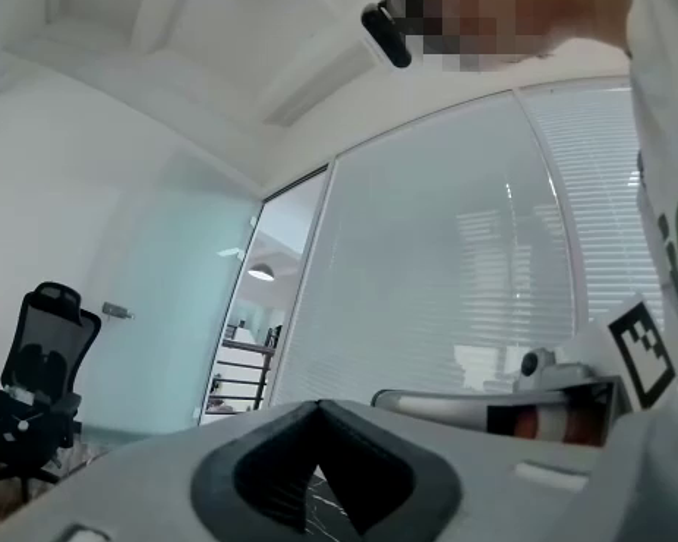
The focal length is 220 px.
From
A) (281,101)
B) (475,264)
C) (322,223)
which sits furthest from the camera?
(281,101)

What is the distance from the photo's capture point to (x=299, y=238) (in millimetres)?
2464

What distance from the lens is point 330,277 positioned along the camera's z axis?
105.0cm

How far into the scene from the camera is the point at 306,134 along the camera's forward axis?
6.631 ft

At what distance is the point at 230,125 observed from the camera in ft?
6.162

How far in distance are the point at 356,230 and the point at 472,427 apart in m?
1.026

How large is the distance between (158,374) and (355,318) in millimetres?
1559

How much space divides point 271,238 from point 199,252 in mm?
917

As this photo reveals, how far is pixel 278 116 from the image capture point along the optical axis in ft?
7.597

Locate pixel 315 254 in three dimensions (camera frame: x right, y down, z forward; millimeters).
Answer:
(-125, -92, 1187)

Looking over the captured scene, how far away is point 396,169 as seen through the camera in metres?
1.072

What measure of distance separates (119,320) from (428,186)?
78.75 inches

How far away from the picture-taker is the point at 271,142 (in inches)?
88.57

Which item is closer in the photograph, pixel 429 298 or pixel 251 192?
pixel 429 298

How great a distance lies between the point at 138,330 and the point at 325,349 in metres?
1.394

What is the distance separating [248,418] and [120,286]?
178.5 cm

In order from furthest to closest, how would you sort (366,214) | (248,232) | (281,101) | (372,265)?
(281,101) → (248,232) → (366,214) → (372,265)

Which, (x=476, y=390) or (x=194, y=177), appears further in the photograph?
(x=194, y=177)

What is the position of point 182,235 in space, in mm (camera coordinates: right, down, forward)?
(-1209, -308, 1487)

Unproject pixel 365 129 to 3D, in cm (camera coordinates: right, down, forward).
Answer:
(18.8, -95.8, 139.2)

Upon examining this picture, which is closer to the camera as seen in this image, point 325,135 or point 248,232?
point 325,135

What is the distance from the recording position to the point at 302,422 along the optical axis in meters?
0.085

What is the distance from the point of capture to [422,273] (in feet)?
2.535
